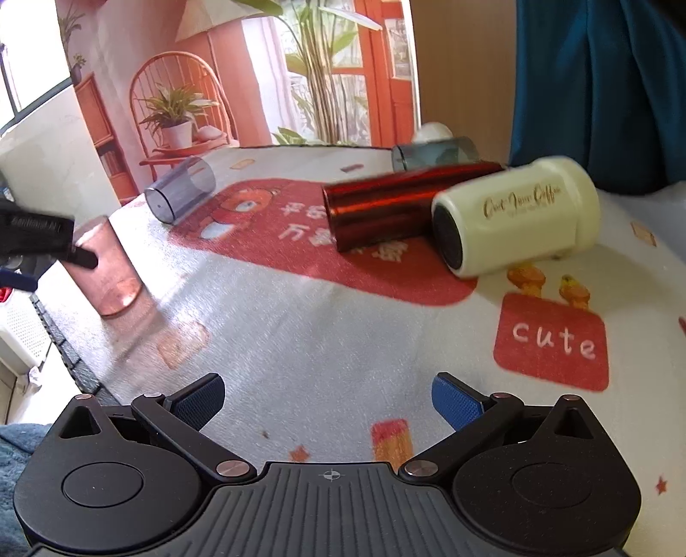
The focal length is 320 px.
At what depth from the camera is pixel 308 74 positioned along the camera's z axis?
2.015 feet

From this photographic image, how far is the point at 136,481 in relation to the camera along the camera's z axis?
4.6cm

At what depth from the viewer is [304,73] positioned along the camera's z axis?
2.015ft

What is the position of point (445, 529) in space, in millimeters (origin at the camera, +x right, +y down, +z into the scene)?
(19, 37, 39)

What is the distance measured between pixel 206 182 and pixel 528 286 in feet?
1.389

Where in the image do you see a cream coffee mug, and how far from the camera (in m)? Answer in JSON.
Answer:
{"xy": [514, 219], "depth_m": 0.194}

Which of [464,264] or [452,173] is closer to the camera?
[464,264]

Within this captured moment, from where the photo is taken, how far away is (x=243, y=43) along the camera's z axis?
0.582 metres

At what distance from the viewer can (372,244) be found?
28.7cm

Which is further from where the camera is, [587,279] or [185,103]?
[185,103]

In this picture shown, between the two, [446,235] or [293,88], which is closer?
[446,235]

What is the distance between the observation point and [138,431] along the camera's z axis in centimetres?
7.7

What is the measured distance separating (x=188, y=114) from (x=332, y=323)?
34.94 inches

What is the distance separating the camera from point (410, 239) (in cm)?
29.2

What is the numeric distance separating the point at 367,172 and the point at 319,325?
0.917ft

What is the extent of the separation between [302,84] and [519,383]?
2.475 ft

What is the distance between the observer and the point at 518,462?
52mm

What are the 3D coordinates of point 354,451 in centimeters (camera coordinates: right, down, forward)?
(1.4, 8.5, 16.4)

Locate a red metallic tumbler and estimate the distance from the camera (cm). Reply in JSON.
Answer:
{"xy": [398, 205], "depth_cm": 25.9}
